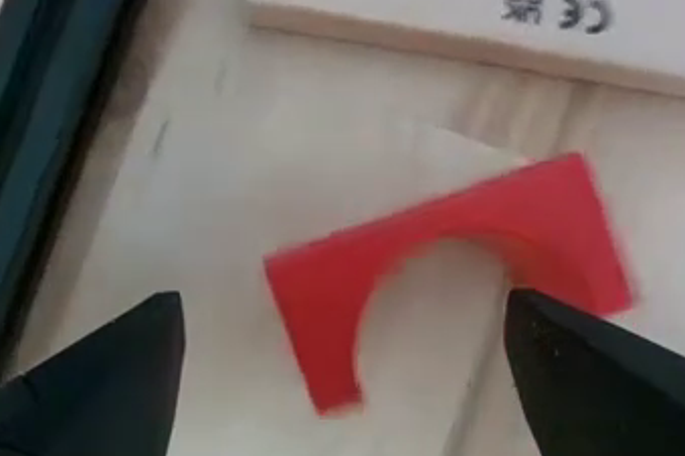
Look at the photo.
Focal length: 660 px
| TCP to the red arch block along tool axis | 1.4 cm. |
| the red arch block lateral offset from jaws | Right 3.4 cm. |
